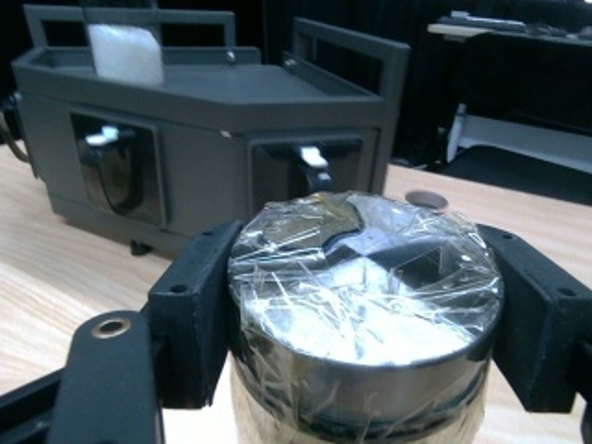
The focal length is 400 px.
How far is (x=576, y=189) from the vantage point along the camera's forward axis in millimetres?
1059

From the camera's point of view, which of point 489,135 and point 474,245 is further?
point 489,135

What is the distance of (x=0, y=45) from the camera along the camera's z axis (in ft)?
3.557

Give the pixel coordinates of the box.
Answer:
[204,119]

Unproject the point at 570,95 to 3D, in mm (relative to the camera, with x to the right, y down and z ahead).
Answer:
(567, -262, 794)

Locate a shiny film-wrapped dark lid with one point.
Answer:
(361, 296)

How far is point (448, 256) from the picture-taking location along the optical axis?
7.9cm

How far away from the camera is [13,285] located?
285 mm

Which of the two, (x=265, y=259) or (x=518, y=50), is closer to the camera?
(x=265, y=259)

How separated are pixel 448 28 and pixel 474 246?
164.6 centimetres

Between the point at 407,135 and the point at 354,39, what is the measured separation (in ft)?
6.829

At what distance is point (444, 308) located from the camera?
6.8cm

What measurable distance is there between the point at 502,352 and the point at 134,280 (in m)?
0.266

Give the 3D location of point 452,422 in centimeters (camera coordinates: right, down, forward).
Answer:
(2.6, 3.4, 6.6)

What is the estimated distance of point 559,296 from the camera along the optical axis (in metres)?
0.064

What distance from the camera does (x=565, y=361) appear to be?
0.067m

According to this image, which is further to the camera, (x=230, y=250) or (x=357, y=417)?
(x=230, y=250)

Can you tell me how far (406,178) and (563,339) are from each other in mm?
466

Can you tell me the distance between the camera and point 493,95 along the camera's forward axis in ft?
3.030
